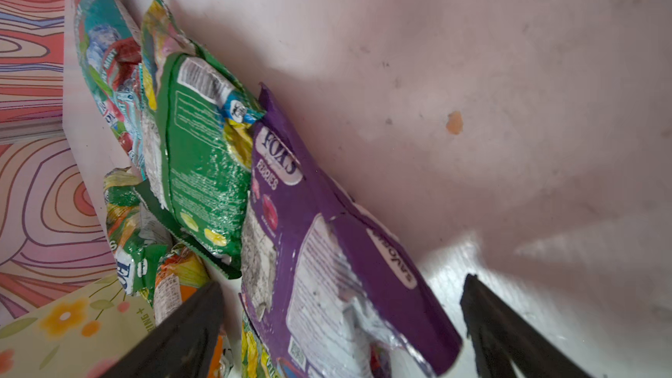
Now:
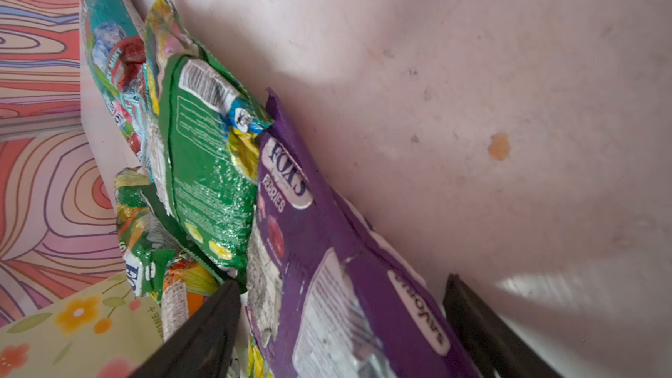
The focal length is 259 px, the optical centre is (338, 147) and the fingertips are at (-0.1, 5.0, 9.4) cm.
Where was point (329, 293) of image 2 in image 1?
[317, 251]
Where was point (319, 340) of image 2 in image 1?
[309, 294]
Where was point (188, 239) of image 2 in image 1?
[182, 231]
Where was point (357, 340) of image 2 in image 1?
[341, 286]
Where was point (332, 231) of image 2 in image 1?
[320, 199]
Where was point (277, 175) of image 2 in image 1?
[270, 158]
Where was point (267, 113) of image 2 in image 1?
[260, 105]
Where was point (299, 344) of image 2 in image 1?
[292, 305]
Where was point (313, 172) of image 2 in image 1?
[302, 152]
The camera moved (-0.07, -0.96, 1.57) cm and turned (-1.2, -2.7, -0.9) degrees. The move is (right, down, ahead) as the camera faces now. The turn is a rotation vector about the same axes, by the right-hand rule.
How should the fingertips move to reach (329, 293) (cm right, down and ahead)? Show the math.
Match in image 1: (317, 251)
Lens distortion: small
Corrected for the turn = (317, 251) rotated by (1.2, 2.7, 0.9) degrees = (328, 244)
Shift in y = 244 - 293 = -49 px
Pixels from centre = 244 - 147 = 97 px
Depth = (focal length * move down - pixels from centre * move ahead) / shift = (259 * (-0.96) - 97 * 1.57) / (-49) = (-248.64 - 152.29) / (-49) = -400.93 / (-49) = 8.2 cm
Right of the camera ~ -0.3 cm
Down from the camera ~ 4.3 cm
From the fingertips = (right, down, depth) - fingertips = (-0.3, 4.3, 8.2) - (-0.1, 5.0, 9.4) = (-0.2, -0.7, -1.2) cm
Between the fingers? maybe
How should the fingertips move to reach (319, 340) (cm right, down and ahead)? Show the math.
Match in image 1: (309, 294)
Lens distortion: small
Corrected for the turn = (309, 294) rotated by (1.2, 2.7, 0.9) degrees = (319, 286)
Shift in y = 286 - 340 = -54 px
Pixels from centre = 286 - 147 = 139 px
Depth = (focal length * move down - pixels from centre * move ahead) / shift = (259 * (-0.96) - 139 * 1.57) / (-54) = (-248.64 - 218.23) / (-54) = -466.87 / (-54) = 8.6 cm
Right of the camera ~ -0.6 cm
Down from the camera ~ 6.1 cm
From the fingertips = (right, down, depth) - fingertips = (-0.6, 6.1, 8.6) - (-0.1, 5.0, 9.4) = (-0.5, 1.1, -0.8) cm
Between the fingers? yes
